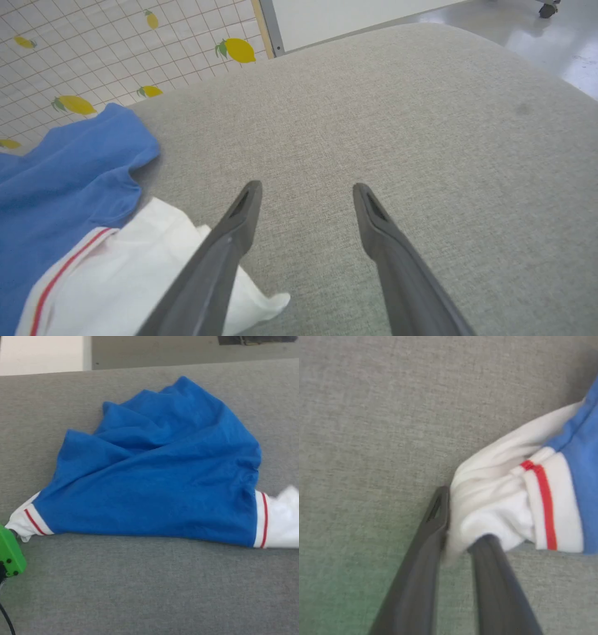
Q1. Guess how far the spot at column 424, row 155 is from the lens. Use centimeters.
A1. The spot at column 424, row 155 sits 17.6 centimeters from the camera.

Q2. the spot at column 458, row 292 further than 6.9 centimeters from cam
Write 1 for yes and 0 for no.
A2. 1

Q3. Distance between the spot at column 444, row 105 and the spot at column 191, row 193 please
Use centimeters.
A3. Measured point to point, the spot at column 444, row 105 and the spot at column 191, row 193 are 23.4 centimeters apart.

Q4. Distance, the spot at column 113, row 151 to the spot at column 424, row 155, in centimeters?
A4. The vector from the spot at column 113, row 151 to the spot at column 424, row 155 has a length of 27.1 centimeters.

Q5. For this image, determine the depth of the spot at column 444, row 105. Use centimeters.
A5. The spot at column 444, row 105 has a depth from the camera of 20.8 centimeters.

Q6. I want to know how far the spot at column 458, row 292 is from the spot at column 404, row 108. Use centimeters.
A6. Measured in 3D, the distance from the spot at column 458, row 292 to the spot at column 404, row 108 is 15.2 centimeters.

Q7. Judge whether the spot at column 113, row 151 lies more than 30 centimeters away from the camera. Write 1 for yes and 0 for no.
A7. 0

Q8. Where along the depth axis is the spot at column 191, row 193, counting from the camera, in centimeters?
A8. Relative to the camera, the spot at column 191, row 193 sits at a depth of 18.7 centimeters.

